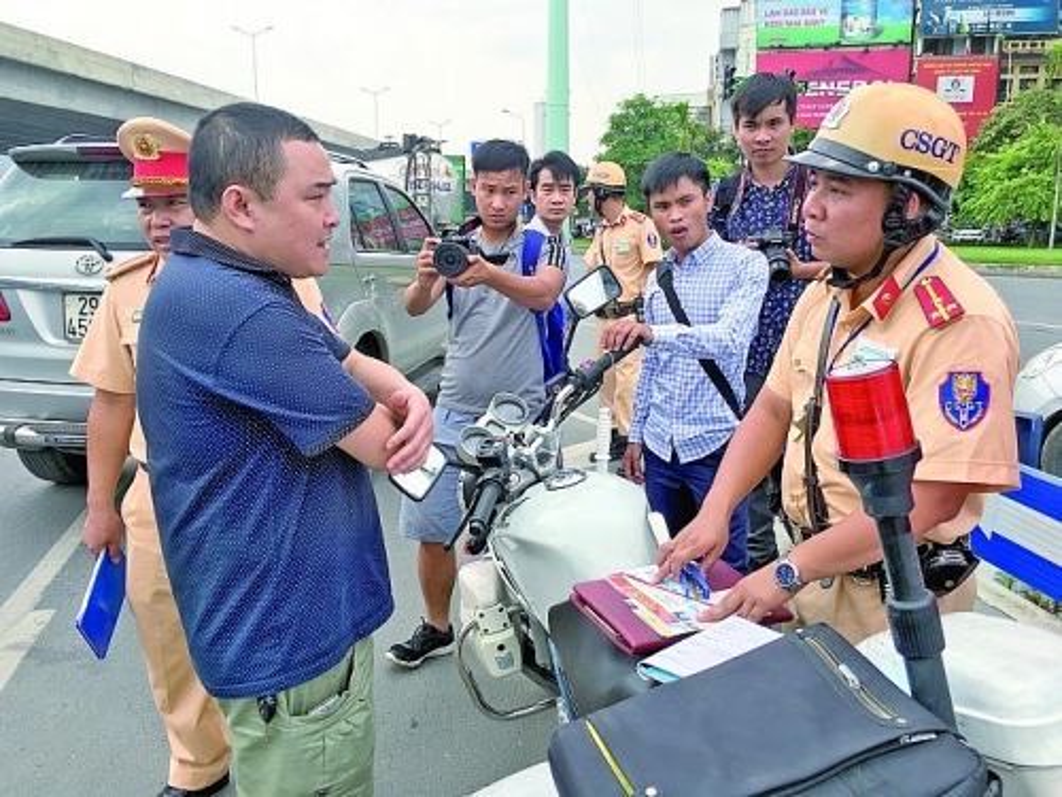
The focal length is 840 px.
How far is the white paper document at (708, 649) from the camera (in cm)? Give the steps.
Opposite edges: (640, 676), (760, 625)
True size ≈ 21.0 cm
Apparent size = √((760 - 640)² + (676 - 625)²) = 130 px
Distance = focal length × true size / apparent size = 840 × 21.0 / 130 = 135.7 cm
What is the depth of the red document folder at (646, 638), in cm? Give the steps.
Opposite edges: (570, 594), (791, 618)
True size ≈ 40.0 cm
Apparent size = √((791 - 570)² + (618 - 594)²) = 222 px
Distance = focal length × true size / apparent size = 840 × 40.0 / 222 = 151.4 cm
